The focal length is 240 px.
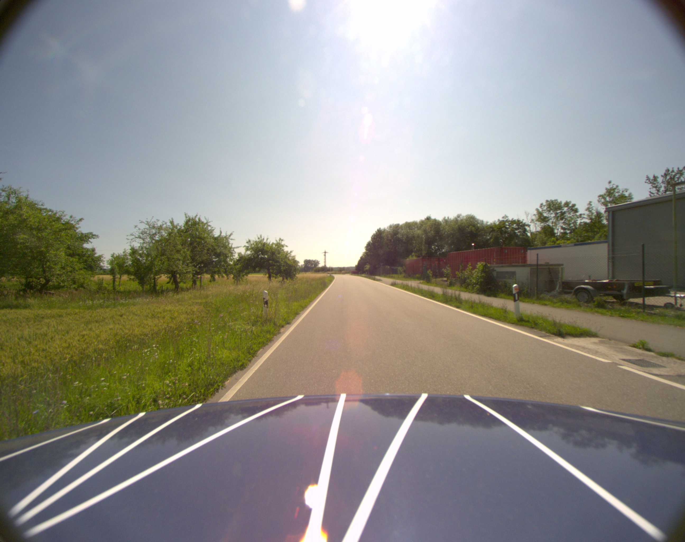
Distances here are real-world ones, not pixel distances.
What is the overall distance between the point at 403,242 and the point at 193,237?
54.0 m

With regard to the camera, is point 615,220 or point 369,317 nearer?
point 369,317

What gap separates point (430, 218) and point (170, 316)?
7707cm

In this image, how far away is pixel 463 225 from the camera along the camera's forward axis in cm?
5626

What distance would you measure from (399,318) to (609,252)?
573 inches

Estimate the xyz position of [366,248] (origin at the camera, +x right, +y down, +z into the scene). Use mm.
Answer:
(6497, -7152, 67951)

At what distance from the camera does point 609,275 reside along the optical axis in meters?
13.8

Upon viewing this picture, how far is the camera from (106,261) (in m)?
25.5

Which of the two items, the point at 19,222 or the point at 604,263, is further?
the point at 604,263

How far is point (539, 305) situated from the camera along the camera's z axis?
32.3 feet

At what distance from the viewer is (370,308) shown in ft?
35.2

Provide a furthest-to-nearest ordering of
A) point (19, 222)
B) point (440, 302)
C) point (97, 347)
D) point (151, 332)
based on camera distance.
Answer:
1. point (19, 222)
2. point (440, 302)
3. point (151, 332)
4. point (97, 347)

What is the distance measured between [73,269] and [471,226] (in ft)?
202

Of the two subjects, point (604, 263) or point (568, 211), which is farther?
point (568, 211)

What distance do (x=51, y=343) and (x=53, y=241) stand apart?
13.9 m

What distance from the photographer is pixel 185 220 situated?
84.6 feet

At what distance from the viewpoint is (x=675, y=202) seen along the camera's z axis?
1121 cm

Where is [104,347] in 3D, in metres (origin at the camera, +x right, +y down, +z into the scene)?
(-4.23, 1.30, 4.26)

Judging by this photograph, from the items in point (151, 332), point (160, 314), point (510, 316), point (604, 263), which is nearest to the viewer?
point (151, 332)

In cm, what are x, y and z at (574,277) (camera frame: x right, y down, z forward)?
(1665, 25, 1734)

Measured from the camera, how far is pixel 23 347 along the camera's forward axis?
3.86 metres

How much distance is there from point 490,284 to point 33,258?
2587 cm

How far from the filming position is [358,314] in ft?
30.8
